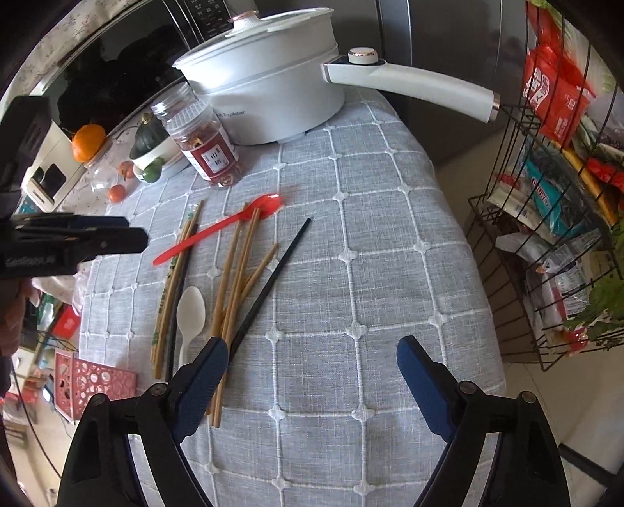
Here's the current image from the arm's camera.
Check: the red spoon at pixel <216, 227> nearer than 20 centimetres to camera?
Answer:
No.
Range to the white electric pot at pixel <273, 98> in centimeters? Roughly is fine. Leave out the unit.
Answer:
23
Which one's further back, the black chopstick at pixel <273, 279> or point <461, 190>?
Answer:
point <461, 190>
